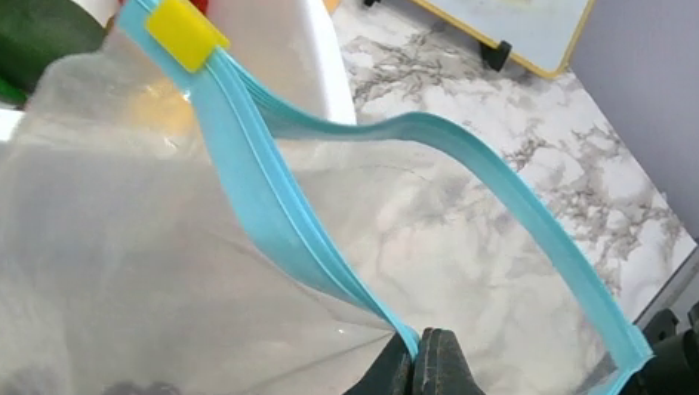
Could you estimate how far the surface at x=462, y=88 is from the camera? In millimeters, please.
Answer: approximately 652 mm
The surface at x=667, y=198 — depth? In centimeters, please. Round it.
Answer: approximately 80 cm
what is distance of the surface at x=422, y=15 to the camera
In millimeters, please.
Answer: approximately 680 mm
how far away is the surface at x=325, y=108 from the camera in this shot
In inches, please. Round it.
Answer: approximately 13 in
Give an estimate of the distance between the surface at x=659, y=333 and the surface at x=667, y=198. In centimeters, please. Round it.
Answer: approximately 27 cm
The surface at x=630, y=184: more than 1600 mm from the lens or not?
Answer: no
